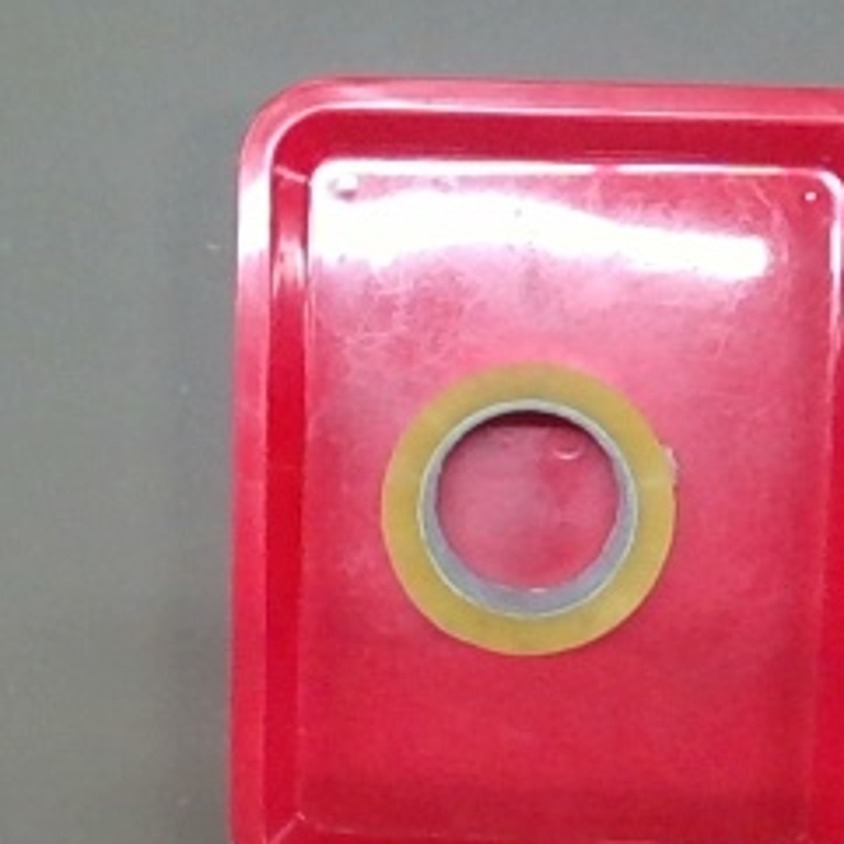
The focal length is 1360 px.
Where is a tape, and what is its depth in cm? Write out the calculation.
Location: (485, 614)
Edges: (383, 509), (674, 509)
Span in pixels = 674 - 383 = 291 px
Actual span ~ 11.6 cm
Distance = focal length * actual span / span in pixels = 1360 * 11.6 / 291 = 54.2 cm
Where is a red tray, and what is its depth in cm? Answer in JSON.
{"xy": [702, 250], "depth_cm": 54.8}
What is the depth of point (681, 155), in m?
0.538
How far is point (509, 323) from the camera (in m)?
0.555
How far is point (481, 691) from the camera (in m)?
0.573
